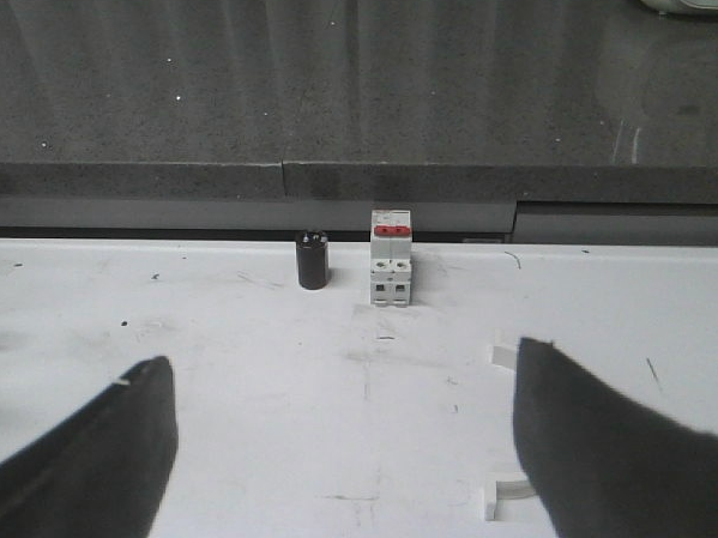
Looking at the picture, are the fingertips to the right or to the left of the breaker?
Left
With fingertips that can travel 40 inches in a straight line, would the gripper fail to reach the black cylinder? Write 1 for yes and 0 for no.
0
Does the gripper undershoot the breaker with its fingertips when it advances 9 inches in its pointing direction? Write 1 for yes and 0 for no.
1
